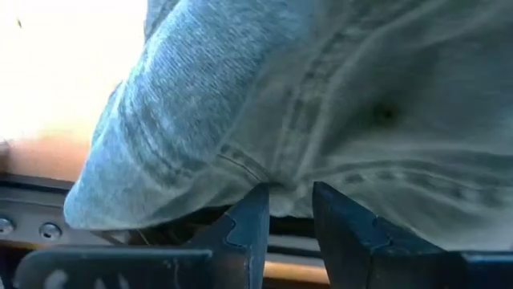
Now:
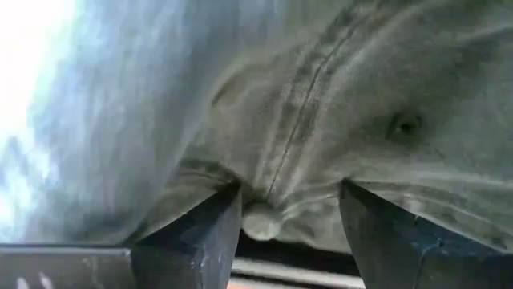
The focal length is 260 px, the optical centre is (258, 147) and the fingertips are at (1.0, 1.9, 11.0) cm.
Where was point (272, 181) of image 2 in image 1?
[286, 166]
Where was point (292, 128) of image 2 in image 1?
[301, 120]
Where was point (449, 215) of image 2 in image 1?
[424, 180]
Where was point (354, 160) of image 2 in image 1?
[349, 143]
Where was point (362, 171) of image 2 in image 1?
[356, 151]
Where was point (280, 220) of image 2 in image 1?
[292, 199]
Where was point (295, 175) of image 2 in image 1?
[304, 160]
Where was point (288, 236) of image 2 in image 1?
[300, 212]
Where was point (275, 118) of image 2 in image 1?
[288, 112]
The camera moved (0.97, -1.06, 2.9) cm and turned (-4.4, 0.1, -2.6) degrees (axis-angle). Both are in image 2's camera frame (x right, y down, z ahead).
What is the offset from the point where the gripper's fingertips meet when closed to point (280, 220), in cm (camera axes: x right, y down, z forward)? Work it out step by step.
Same point in image 1: (292, 199)
Lens distortion: small
With the camera's turn undone = (292, 199) rotated by (4.4, -0.1, 2.6) degrees = (289, 180)
Disparity in y = 180 - 220 = -40 px
Pixels from centre = 180 - 147 = 33 px
Depth = (focal length · move down - pixels from centre · move ahead) / disparity = (260 · (-1.06) - 33 · 2.9) / (-40) = (-275.6 - 95.7) / (-40) = -371.3 / (-40) = 9.3 cm
Right of the camera = (x - centre x) · depth / focal length = (280 - 258) · 9.3 / 260 = 0.8 cm
Down from the camera = (y - centre y) · depth / focal length = (220 - 147) · 9.3 / 260 = 2.6 cm
Offset = (right, down, depth) - fingertips = (0.8, 2.6, 9.3) - (1.0, 1.9, 11.0) = (-0.2, 0.7, -1.7) cm
Would the fingertips close on that exact spot? yes
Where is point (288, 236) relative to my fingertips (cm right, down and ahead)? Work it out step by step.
Same point in image 1: (300, 212)
Lens distortion: small
With the camera's turn undone = (300, 212) rotated by (4.4, -0.1, 2.6) degrees = (296, 193)
Disparity in y = 193 - 236 = -43 px
Pixels from centre = 193 - 147 = 46 px
Depth = (focal length · move down - pixels from centre · move ahead) / disparity = (260 · (-1.06) - 46 · 2.9) / (-43) = (-275.6 - 133.4) / (-43) = -409 / (-43) = 9.5 cm
Right of the camera = (x - centre x) · depth / focal length = (288 - 258) · 9.5 / 260 = 1.1 cm
Down from the camera = (y - centre y) · depth / focal length = (236 - 147) · 9.5 / 260 = 3.3 cm
Offset = (right, down, depth) - fingertips = (1.1, 3.3, 9.5) - (1.0, 1.9, 11.0) = (0.1, 1.4, -1.5) cm
Would the fingertips close on that exact spot? yes
